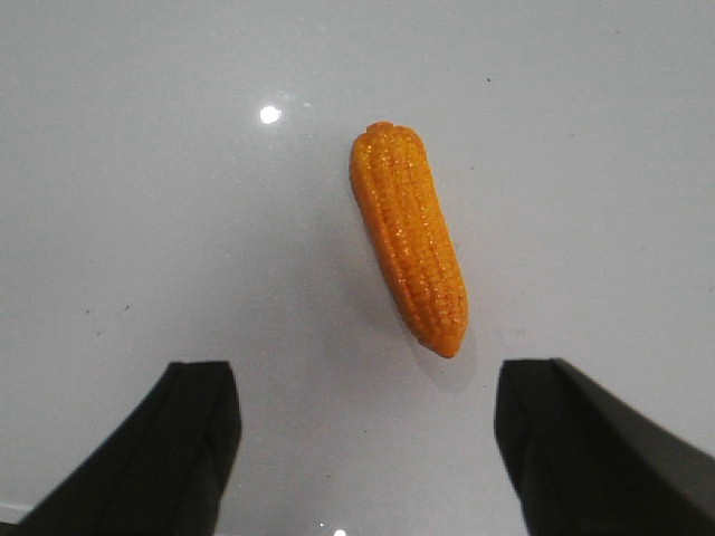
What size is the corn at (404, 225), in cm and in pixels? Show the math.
Actual size ≈ 13.6 cm
Edge pixels: (375, 123), (443, 357)
Apparent size = √((443 - 375)² + (357 - 123)²) = 244 px
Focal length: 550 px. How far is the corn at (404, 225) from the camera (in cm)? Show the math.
Depth = focal length · actual size / apparent size = 550 · 13.6 / 244 = 30.7 cm
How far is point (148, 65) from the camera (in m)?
0.378
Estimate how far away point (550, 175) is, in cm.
34.3
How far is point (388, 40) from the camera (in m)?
0.377
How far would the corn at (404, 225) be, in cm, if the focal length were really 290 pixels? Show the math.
Depth = focal length · actual size / apparent size = 290 · 13.6 / 244 = 16.2 cm
